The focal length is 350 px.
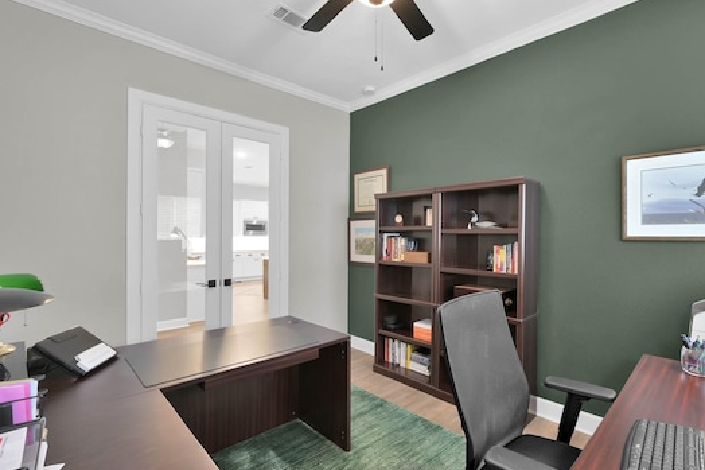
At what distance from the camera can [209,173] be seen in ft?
10.7

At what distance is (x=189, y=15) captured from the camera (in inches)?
104

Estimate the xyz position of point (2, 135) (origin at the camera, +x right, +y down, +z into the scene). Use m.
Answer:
(-2.24, -0.64, 2.43)

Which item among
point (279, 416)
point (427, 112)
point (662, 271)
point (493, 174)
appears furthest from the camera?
point (427, 112)

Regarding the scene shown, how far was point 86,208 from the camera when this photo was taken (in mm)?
2728

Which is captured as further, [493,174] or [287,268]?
[287,268]

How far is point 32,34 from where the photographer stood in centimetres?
252

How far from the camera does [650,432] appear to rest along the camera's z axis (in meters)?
1.01

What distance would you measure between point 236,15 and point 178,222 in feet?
5.56

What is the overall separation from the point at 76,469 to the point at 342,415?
4.88 feet

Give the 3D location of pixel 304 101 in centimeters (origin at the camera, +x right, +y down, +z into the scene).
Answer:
(-51, -146, 391)

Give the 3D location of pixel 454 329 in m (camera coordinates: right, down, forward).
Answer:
(0.37, 0.34, 1.26)

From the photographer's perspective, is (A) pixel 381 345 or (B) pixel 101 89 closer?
(B) pixel 101 89

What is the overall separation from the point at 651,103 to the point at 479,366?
6.81 ft

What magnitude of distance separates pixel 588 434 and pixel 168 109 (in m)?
4.06

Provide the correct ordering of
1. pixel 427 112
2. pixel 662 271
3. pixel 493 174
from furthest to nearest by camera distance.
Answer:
pixel 427 112 → pixel 493 174 → pixel 662 271

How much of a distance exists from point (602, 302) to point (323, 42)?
2.88 meters

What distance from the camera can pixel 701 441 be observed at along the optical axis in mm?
957

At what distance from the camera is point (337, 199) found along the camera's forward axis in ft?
13.8

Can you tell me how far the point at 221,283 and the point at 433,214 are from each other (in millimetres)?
2033

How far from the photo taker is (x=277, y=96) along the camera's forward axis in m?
3.70

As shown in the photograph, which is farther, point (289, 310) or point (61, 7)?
point (289, 310)

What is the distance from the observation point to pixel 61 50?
2618 mm
